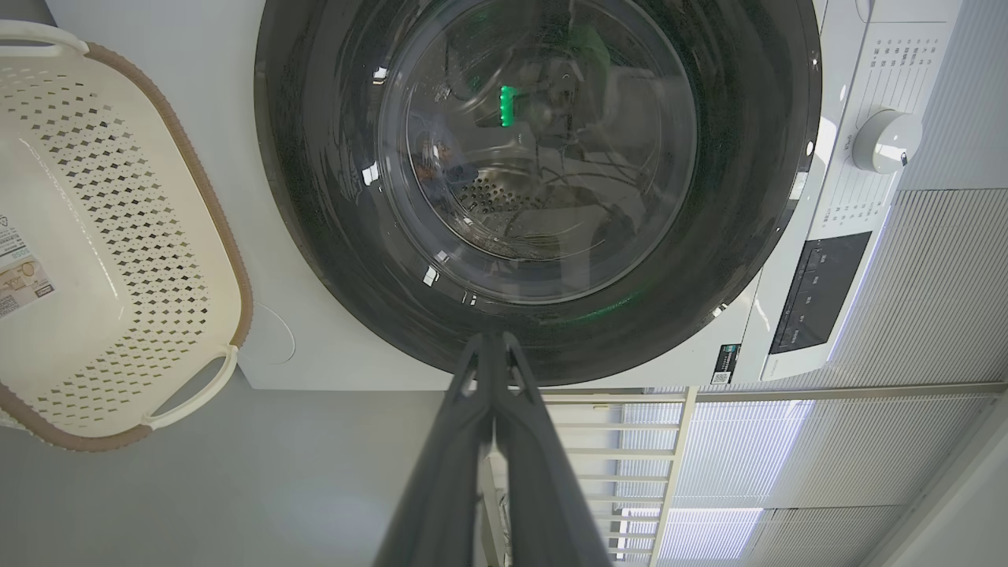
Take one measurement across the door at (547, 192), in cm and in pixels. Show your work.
Physical span ~ 44.8 cm
Endpoints: (272, 192), (788, 192)
Span in the image = 788 - 272 = 516 px
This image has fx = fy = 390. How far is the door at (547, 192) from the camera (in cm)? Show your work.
Distance = focal length * physical span / span in the image = 390 * 44.8 / 516 = 33.9 cm
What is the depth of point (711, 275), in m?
0.357
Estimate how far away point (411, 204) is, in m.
0.409
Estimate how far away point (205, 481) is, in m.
0.498
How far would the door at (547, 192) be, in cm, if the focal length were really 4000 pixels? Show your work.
Distance = focal length * physical span / span in the image = 4000 * 44.8 / 516 = 347.3 cm
